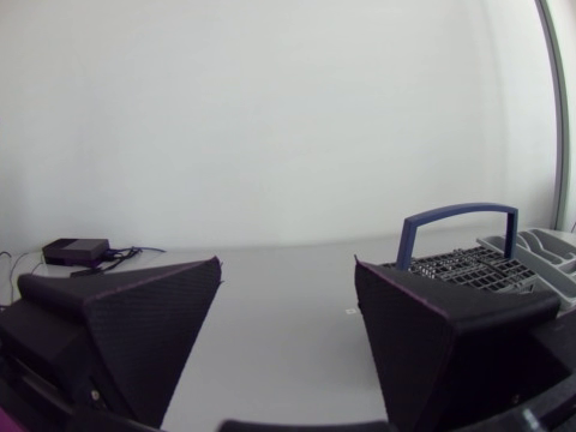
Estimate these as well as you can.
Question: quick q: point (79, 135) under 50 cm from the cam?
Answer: no

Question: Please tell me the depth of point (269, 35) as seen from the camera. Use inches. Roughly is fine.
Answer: It's about 27 in away.

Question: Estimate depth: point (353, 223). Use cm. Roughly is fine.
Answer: It's roughly 85 cm from the lens.

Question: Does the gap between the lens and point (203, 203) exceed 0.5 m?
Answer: yes

